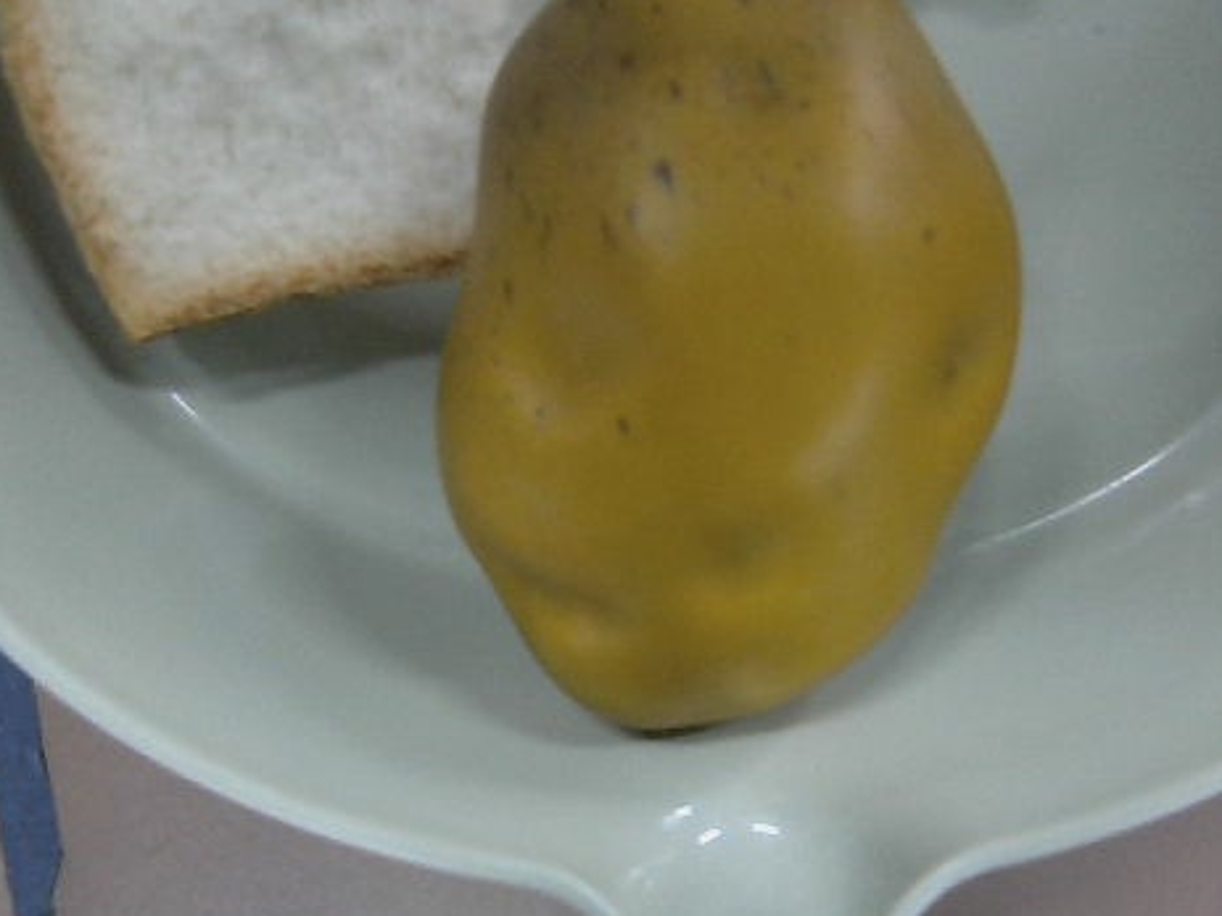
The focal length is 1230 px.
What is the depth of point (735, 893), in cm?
14.5
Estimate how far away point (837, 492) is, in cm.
12.8
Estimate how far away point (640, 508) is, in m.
0.13
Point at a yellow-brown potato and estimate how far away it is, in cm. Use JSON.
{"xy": [729, 352], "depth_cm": 12.1}
